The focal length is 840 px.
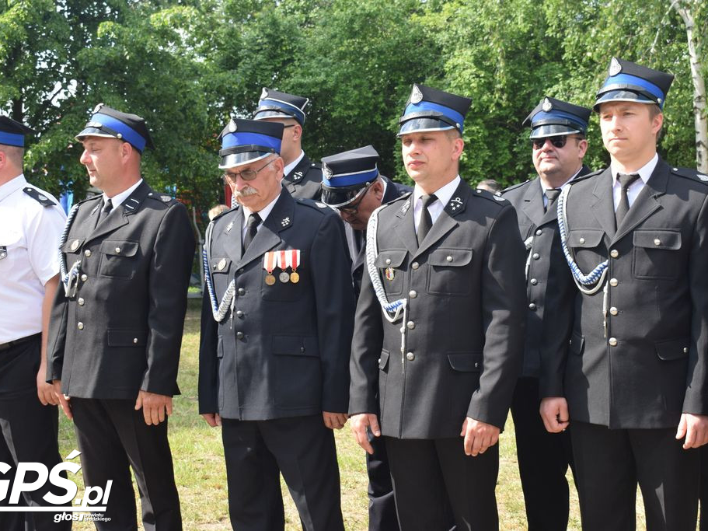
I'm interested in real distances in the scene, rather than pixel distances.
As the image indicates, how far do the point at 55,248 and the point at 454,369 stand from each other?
7.41 ft

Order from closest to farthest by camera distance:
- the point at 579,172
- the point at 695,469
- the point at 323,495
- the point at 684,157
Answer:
the point at 695,469
the point at 323,495
the point at 579,172
the point at 684,157

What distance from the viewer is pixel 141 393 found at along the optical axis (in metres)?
3.88

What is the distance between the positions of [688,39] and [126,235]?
15.6 metres

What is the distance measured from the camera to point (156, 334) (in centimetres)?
390

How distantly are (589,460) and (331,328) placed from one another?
1.20m

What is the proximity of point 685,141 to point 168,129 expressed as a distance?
13136 mm

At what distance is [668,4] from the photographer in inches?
682

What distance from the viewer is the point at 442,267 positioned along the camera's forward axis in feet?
10.8

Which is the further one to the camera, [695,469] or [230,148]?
[230,148]

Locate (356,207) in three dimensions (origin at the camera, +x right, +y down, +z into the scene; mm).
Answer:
(13, -313, 4488)

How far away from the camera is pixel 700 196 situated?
3124 mm

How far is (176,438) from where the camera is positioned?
23.7 feet

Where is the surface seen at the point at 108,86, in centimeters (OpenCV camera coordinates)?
(-526, -383, 1790)

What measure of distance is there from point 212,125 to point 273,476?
21.9 m

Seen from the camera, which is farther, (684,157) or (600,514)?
(684,157)

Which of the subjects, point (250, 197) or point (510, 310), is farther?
point (250, 197)

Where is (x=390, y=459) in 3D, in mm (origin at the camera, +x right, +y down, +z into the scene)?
(152, 805, 3476)

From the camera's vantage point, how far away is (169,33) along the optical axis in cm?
1884

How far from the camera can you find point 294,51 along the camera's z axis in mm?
26020

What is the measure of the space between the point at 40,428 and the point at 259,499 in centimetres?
130

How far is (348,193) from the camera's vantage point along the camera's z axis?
4453mm

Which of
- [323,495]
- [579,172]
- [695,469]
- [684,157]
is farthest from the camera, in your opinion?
[684,157]
